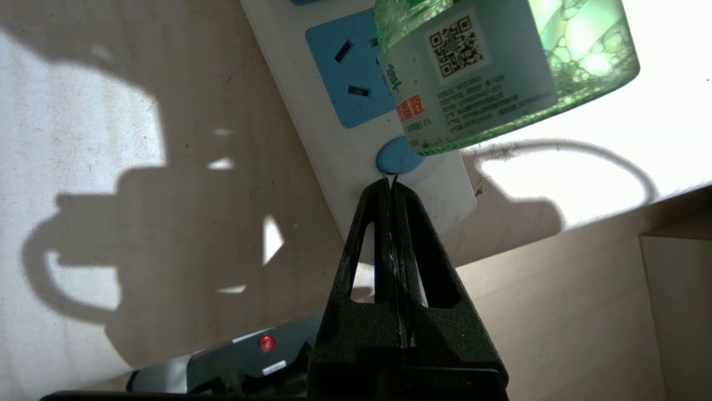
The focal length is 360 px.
Input: How far does the camera sit from the spot at pixel (211, 296)?
Options: 20.4 centimetres | 12.7 centimetres
Output: 12.7 centimetres
Input: Which of these is closer to the viewer: the strip @ (356, 161) or the spot at pixel (592, 128)?
Options: the strip @ (356, 161) | the spot at pixel (592, 128)
Output: the strip @ (356, 161)
Input: Along the viewing direction, how far away is the round blue button @ (396, 159)?
Options: 30.4 centimetres | 14.1 centimetres
Output: 14.1 centimetres
Input: camera to the spot at pixel (267, 137) distance pls
Options: 13.1 centimetres | 1.4 centimetres | 3.0 centimetres | 6.3 centimetres
Output: 13.1 centimetres
Input: what depth is the spot at pixel (166, 65) at
Options: 11.7 centimetres | 24.0 centimetres
Output: 11.7 centimetres
Input: How far away does the spot at pixel (231, 80) sit from the point where this was shot?
Options: 33.1 centimetres | 20.3 centimetres | 12.5 centimetres
Output: 12.5 centimetres
